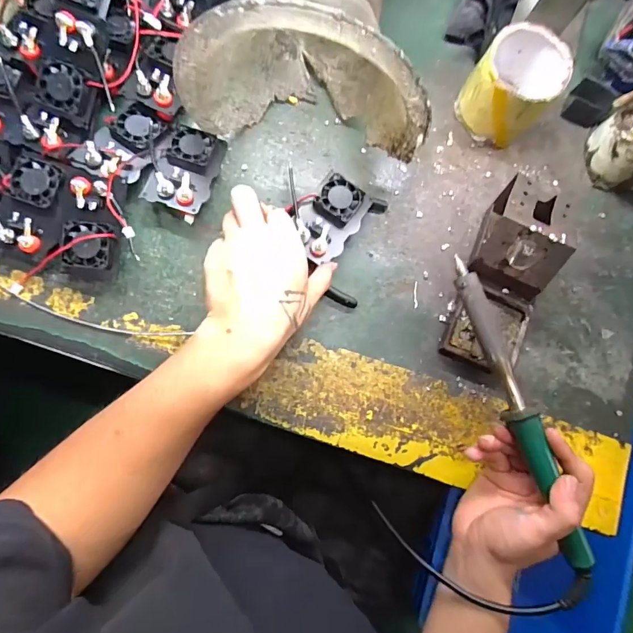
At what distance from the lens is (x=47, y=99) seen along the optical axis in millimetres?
383

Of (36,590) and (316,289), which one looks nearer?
(36,590)

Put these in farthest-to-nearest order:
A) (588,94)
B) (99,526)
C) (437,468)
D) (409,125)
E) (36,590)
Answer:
(588,94), (437,468), (409,125), (99,526), (36,590)

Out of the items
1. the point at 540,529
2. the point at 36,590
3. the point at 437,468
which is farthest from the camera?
the point at 437,468

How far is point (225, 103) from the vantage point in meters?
0.41

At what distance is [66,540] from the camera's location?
26.2 centimetres

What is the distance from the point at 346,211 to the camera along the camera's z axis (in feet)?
1.33

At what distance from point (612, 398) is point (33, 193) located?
58.6 cm

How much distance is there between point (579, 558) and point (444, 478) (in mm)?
117

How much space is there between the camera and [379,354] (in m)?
0.42

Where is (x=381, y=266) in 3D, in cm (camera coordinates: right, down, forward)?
(6.6, -5.1, 42.6)

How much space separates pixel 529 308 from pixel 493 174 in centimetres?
15.3

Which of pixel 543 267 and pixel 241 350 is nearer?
pixel 241 350

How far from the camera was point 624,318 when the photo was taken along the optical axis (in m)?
0.44

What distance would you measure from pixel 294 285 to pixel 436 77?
31.4cm

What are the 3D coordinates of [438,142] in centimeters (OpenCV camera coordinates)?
(13.2, -18.9, 45.3)

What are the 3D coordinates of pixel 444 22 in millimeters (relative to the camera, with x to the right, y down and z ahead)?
(141, -324, 460)

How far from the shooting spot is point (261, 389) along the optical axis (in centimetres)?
40.0

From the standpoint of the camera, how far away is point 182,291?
1.341 feet

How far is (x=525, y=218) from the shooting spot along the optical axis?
366mm

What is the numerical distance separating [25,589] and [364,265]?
1.131ft

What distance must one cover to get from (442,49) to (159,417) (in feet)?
1.55
